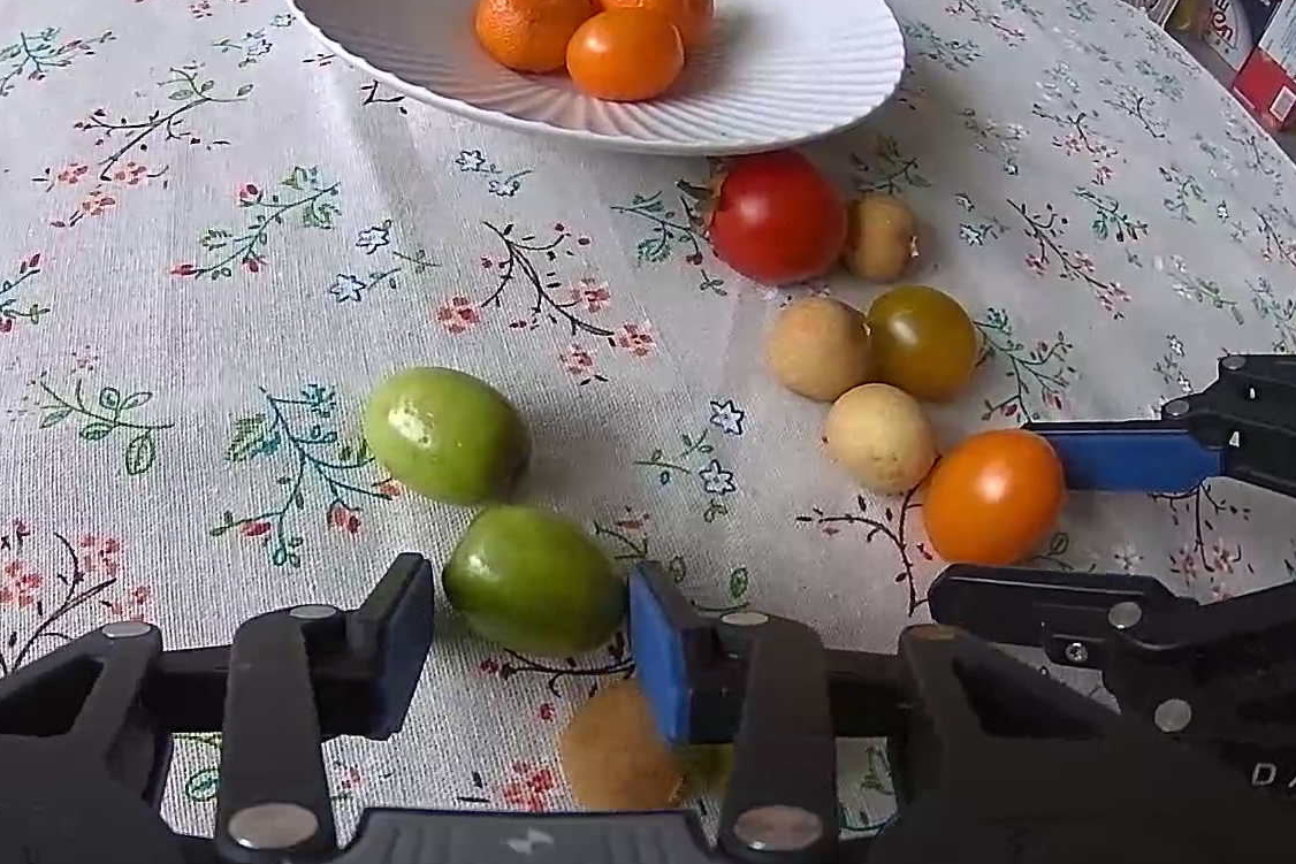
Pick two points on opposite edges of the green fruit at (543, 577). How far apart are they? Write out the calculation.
Real size ≈ 2.6 cm
Edges: (504, 646), (575, 523)
Size in pixels = √((575 - 504)² + (646 - 523)²) = 142 px
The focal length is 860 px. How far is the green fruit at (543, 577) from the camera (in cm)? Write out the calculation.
Distance = focal length · real size / size in pixels = 860 · 2.6 / 142 = 15.7 cm
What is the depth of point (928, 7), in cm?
38.8
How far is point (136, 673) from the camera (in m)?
0.084
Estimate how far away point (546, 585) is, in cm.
15.0
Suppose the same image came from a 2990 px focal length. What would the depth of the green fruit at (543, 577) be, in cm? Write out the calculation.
Distance = focal length · real size / size in pixels = 2990 · 2.6 / 142 = 54.7 cm
